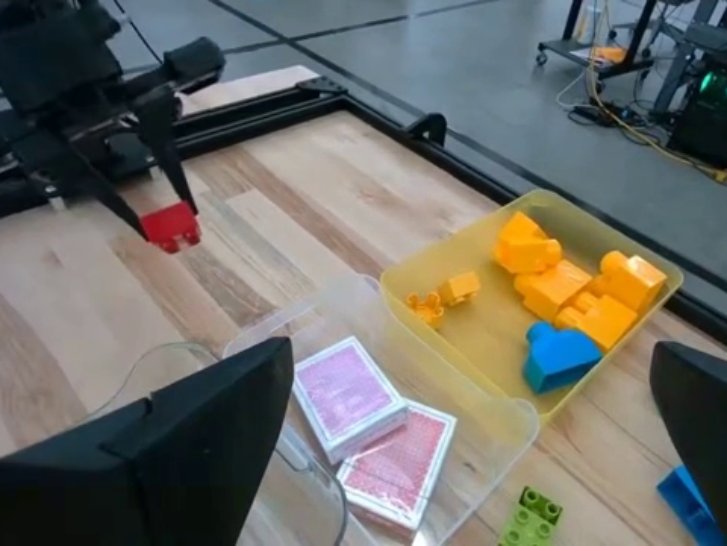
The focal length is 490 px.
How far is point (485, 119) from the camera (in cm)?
276.5
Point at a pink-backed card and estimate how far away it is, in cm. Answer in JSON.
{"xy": [353, 404], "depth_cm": 37.2}
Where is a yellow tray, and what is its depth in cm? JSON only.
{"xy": [480, 335], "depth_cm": 48.7}
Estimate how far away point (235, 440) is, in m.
0.082
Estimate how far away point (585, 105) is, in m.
3.001
